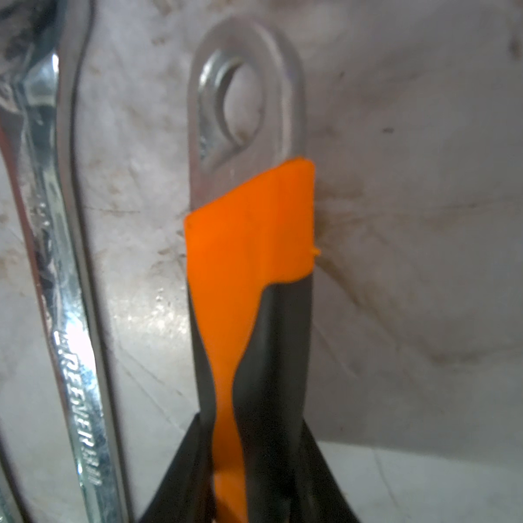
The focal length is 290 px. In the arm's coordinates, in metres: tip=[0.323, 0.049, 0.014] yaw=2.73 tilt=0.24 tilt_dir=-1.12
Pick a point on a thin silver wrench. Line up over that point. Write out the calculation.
Thin silver wrench: at (10, 46)
Going straight down, the gripper lands at: (252, 427)
Gap right in the picture ≈ -0.057 m
Gap up in the picture ≈ 0.101 m
Picture right, in the arm's axes = (cos(yaw), sin(yaw)) = (cos(2.73), sin(2.73)) = (-0.916, 0.400)
Picture up, in the arm's axes = (-sin(yaw), cos(yaw)) = (-0.400, -0.916)
Move = gap right · picture right + gap up · picture up = -0.057 · (-0.916, 0.400) + 0.101 · (-0.400, -0.916) = (0.012, -0.115) m
Goal = tip + move = (0.323, 0.049) + (0.012, -0.115) = (0.335, -0.066) m
Length of the move = √(0.012² + (-0.115)²) = 0.116 m
Already lined up (within 0.02 m)? 0.116 ≥ 0.02, so no
